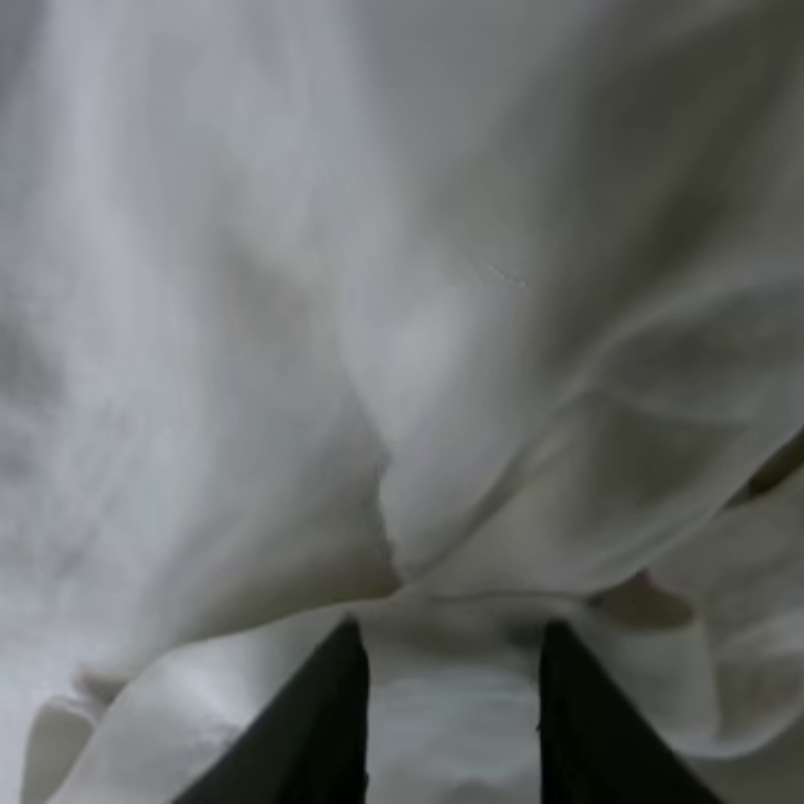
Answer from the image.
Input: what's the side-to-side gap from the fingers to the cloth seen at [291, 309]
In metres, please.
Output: left by 0.019 metres
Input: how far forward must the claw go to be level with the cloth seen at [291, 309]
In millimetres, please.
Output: 11 millimetres
